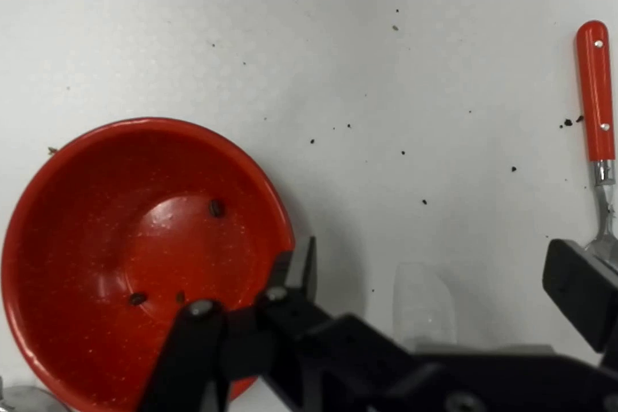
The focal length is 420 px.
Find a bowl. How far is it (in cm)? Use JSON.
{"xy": [155, 252], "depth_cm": 28.5}
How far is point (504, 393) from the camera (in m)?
0.084
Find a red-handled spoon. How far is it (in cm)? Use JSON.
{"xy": [598, 97], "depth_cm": 25.2}
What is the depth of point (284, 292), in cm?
11.5
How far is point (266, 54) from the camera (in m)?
0.281
